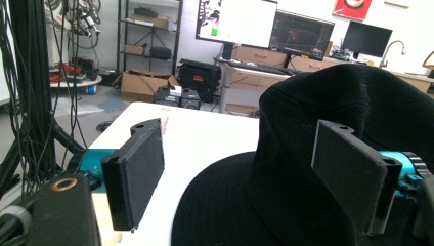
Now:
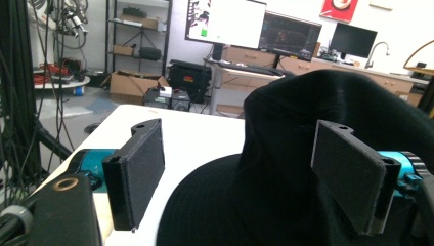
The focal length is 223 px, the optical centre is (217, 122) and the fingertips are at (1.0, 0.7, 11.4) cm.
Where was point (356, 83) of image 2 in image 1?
[380, 77]
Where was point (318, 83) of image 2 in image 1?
[339, 77]
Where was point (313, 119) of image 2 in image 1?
[334, 114]
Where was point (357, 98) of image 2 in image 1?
[381, 93]
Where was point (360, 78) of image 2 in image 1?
[384, 72]
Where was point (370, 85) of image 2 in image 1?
[394, 79]
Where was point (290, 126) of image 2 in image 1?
[308, 122]
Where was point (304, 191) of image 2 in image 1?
[323, 187]
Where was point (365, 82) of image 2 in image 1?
[389, 76]
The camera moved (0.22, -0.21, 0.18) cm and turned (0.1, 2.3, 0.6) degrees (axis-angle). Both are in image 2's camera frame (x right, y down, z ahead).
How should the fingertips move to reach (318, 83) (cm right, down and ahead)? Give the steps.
In image 1: (339, 77)
Lens distortion: small
With the camera's turn undone = (339, 77) rotated by (-0.1, -2.3, -0.6) degrees = (327, 77)
Parallax in x = 327 - 318 = 9 px, too small to triangulate
Depth: about 13.6 cm
Right of the camera = (x - centre x) * depth / focal length = (318 - 217) * 13.6 / 223 = 6.2 cm
Down from the camera = (y - centre y) * depth / focal length = (83 - 122) * 13.6 / 223 = -2.4 cm
Offset = (right, down, depth) - fingertips = (6.2, -2.4, 13.6) - (1.0, 0.7, 11.4) = (5.2, -3.1, 2.2) cm
Between the fingers? no
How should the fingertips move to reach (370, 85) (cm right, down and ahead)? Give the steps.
In image 1: (394, 79)
Lens distortion: small
With the camera's turn undone = (394, 79) rotated by (-0.1, -2.3, -0.6) degrees = (379, 79)
Parallax in x = 379 - 370 = 9 px, too small to triangulate
Depth: about 13.1 cm
Right of the camera = (x - centre x) * depth / focal length = (370 - 217) * 13.1 / 223 = 9.0 cm
Down from the camera = (y - centre y) * depth / focal length = (85 - 122) * 13.1 / 223 = -2.2 cm
Offset = (right, down, depth) - fingertips = (9.0, -2.2, 13.1) - (1.0, 0.7, 11.4) = (8.0, -2.9, 1.7) cm
Between the fingers? no
